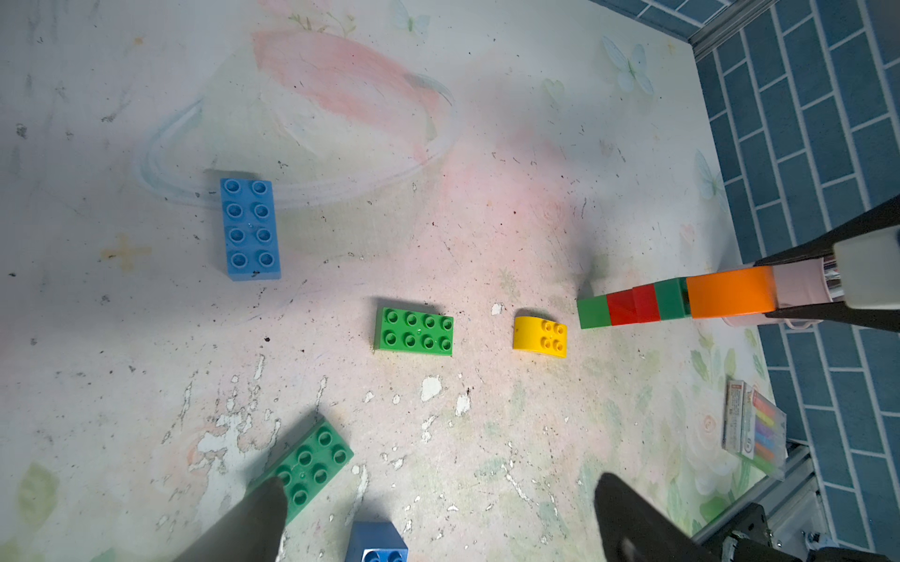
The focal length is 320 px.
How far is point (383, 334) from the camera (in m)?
0.246
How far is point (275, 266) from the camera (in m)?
0.220
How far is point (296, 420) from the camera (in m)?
0.230
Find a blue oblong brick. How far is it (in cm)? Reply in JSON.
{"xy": [249, 229], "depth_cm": 21.6}
